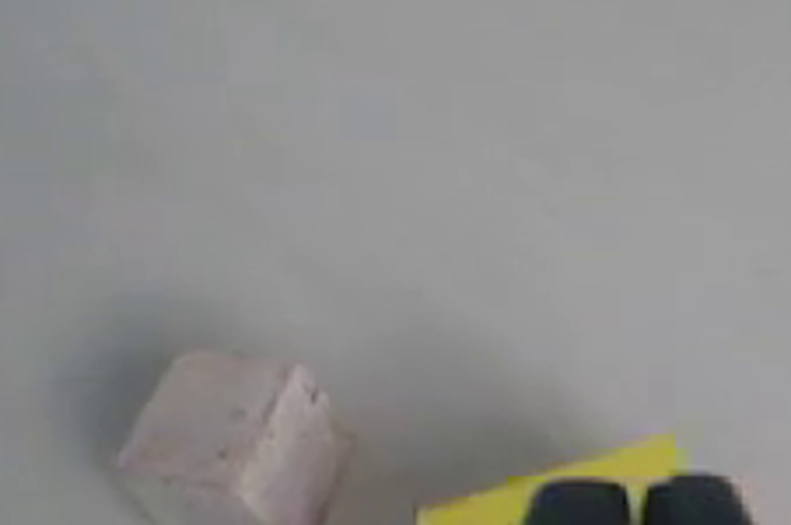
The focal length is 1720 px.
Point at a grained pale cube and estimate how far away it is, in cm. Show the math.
Position in the image: (236, 456)
Endpoints: (143, 410), (331, 497)
Apparent size = √((331 - 143)² + (497 - 410)²) = 207 px
Physical size ≈ 5.5 cm
Depth = focal length × physical size / apparent size = 1720 × 5.5 / 207 = 45.7 cm
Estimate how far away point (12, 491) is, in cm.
51.4
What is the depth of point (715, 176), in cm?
51.0
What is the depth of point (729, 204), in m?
0.500
